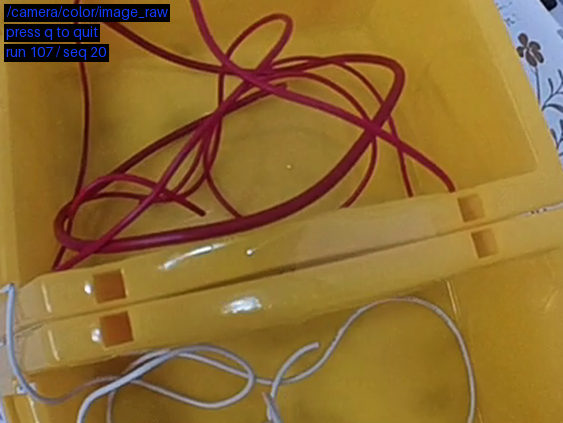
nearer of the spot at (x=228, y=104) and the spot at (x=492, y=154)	spot at (x=492, y=154)
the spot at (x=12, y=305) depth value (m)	0.111
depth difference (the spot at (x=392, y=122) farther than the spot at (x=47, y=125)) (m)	0.027
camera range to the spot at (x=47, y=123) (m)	0.177
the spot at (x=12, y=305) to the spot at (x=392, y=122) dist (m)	0.159
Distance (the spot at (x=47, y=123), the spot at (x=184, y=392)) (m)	0.114
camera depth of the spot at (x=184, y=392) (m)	0.170
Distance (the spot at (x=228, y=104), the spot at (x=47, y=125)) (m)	0.072
